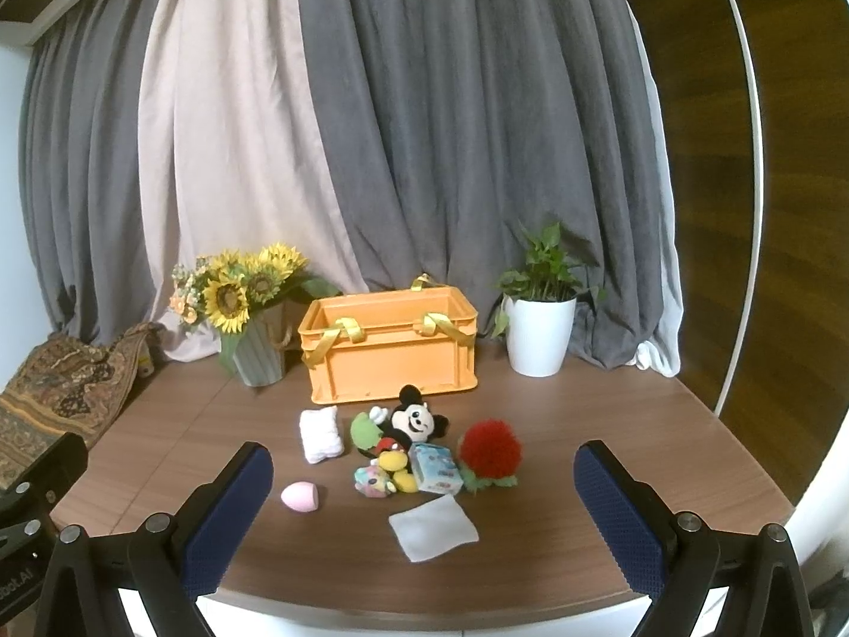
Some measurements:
A helper must lay a rope straight from the camera to one object. Which requires the longest rope, the pink sponge egg at [298, 496] or the white potted plant? -> the white potted plant
Working up from the photo's lower edge, would the tissue pack be met sooner than the white potted plant? -> yes
Imagine a barrier running down the left edge of the frame. Which would be nearer to it sideways, the white potted plant or the pink sponge egg at [298, 496]? -> the pink sponge egg
The arm must reach the pink sponge egg at [298, 496], starting from the tissue pack; which direction across the image is that, right or left? -> left
Listing the sunflower vase and the tissue pack by position from left to right, someone accidentally reversed the order. Which ended up last, the tissue pack or the sunflower vase? -> the sunflower vase
Of the two upright gridlines in a rule-of-thirds overlay, which one, right or left, is closer to the sunflower vase? -> left
